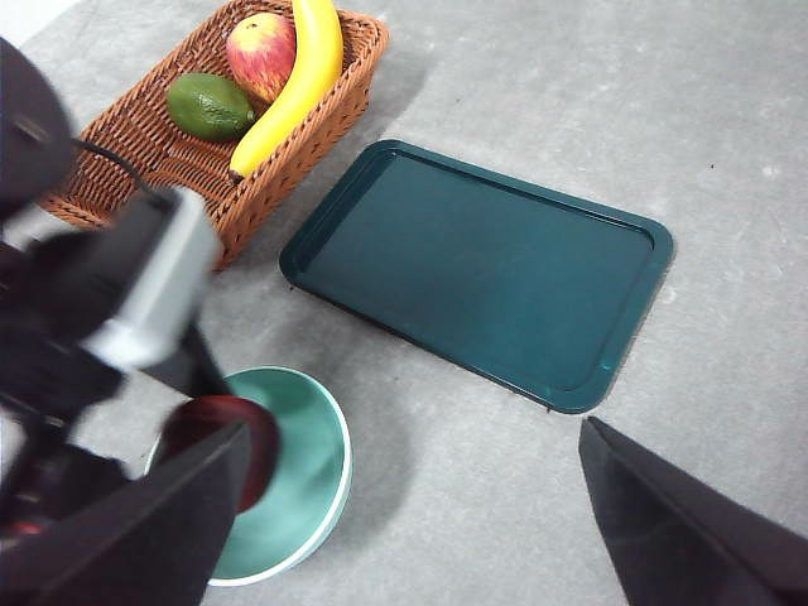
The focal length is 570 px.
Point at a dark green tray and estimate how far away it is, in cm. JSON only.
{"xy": [485, 272], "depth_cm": 42.0}
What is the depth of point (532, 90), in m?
0.52
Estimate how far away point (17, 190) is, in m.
0.18
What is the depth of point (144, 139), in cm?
52.4
